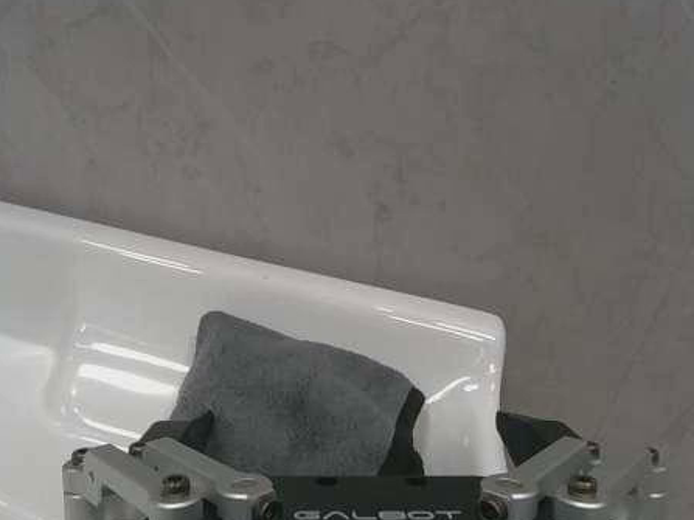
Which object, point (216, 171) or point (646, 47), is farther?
point (216, 171)

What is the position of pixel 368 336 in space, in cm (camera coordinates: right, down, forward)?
(1.0, 3.7, 29.0)

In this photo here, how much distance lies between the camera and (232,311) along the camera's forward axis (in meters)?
0.29

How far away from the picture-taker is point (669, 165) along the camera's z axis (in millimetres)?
284

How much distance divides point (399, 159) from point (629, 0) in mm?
115

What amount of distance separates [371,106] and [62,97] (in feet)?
0.49

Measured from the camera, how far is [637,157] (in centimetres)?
28.4

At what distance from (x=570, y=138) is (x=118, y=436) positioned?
25.0cm

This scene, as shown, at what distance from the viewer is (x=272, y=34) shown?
273 millimetres

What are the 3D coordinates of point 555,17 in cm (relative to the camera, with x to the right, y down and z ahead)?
(8.8, -10.3, 26.2)

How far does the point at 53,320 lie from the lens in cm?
29.8

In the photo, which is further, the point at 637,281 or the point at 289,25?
the point at 637,281

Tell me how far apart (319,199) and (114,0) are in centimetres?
12.9

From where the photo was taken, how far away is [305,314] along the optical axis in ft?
0.96

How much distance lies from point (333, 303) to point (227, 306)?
0.169 feet

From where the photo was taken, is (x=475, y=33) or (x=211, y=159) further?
(x=211, y=159)

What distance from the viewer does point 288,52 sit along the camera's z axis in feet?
0.90

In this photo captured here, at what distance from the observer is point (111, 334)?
0.965 ft

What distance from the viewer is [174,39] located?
27.6 cm

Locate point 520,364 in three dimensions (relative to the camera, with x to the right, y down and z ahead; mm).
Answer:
(96, 58, 336)

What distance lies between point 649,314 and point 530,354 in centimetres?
6.4
